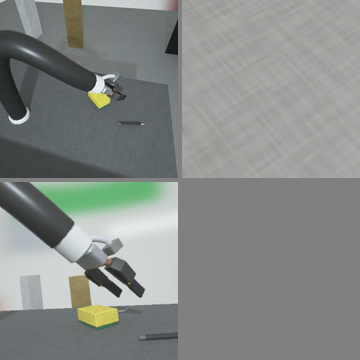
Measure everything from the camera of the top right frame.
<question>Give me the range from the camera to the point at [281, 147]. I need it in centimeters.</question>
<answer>19.4</answer>
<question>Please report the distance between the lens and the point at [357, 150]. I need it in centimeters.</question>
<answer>19.5</answer>
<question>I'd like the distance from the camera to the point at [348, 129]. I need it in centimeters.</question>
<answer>20.2</answer>
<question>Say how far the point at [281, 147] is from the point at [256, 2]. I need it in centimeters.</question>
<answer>10.7</answer>
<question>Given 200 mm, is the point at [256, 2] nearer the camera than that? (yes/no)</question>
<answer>No</answer>
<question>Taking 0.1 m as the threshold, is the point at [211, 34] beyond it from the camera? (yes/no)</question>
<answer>Yes</answer>
